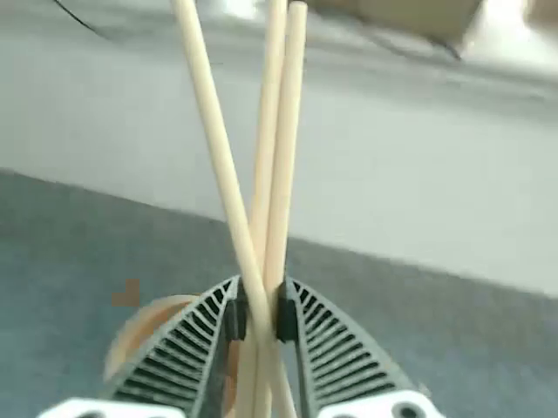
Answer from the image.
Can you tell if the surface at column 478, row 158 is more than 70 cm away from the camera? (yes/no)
No
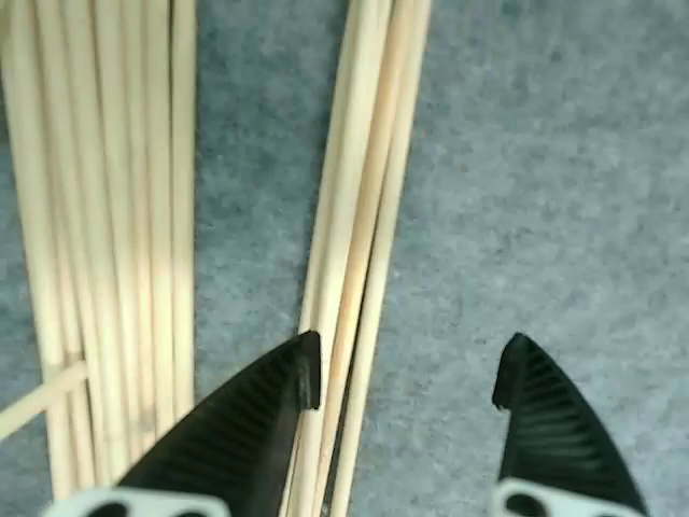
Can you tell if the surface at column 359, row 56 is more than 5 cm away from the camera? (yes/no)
Yes
